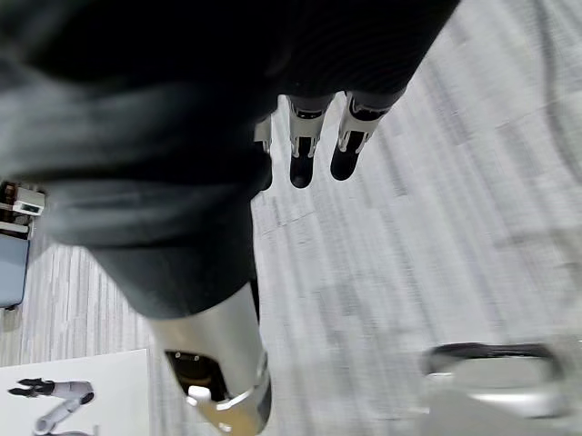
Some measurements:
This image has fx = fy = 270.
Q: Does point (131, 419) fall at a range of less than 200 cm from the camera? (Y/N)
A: Y
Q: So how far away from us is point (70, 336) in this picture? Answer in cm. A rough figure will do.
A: 137 cm
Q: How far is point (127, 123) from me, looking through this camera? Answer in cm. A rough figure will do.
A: 5 cm
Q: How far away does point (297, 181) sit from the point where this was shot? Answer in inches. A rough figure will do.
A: 8 in
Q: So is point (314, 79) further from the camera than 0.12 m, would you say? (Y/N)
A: N
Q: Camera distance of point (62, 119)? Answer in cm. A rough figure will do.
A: 4 cm
